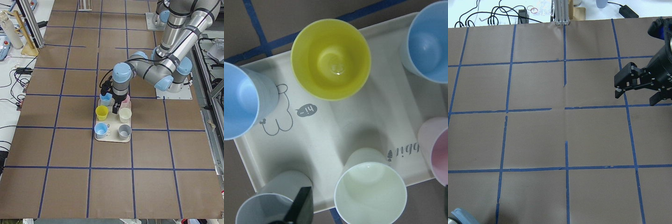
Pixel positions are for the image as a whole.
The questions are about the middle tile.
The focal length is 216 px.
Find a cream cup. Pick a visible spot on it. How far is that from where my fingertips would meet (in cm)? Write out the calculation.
Where the fingertips would meet: at (377, 190), depth ≈ 16.0 cm
Cream cup: at (369, 191), depth ≈ 29.8 cm
Forward = object depth - fingertip depth = 29.8 - 16.0 = 13.8 cm
Right of the fingertips ≈ 0.0 cm
Down from the fingertips ≈ 5.1 cm
Straight-line distance = √(forward² + right² + down²) = √(13.8² + 0.0² + 5.1²) = 14.7 cm
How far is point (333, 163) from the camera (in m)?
0.31
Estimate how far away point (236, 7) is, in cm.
27.4
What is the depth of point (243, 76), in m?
0.28
